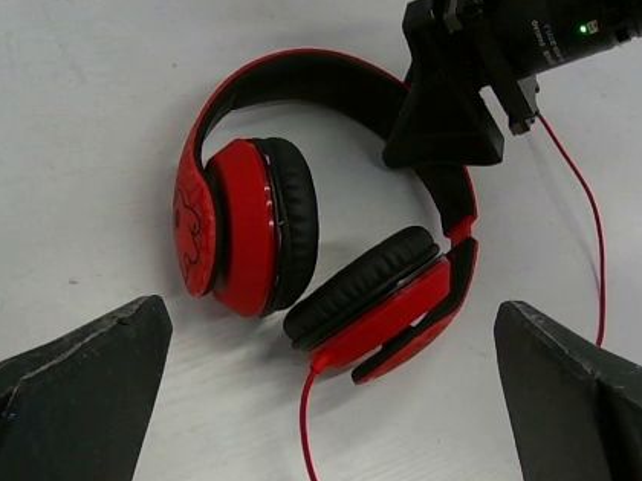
**As pictured, are the gripper fingers to the right or the left of the headphones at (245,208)?**
right

**If the goal is clearance from the soft black ear cushion at (370,278), is the correct sideways move for the gripper right or left?**
left

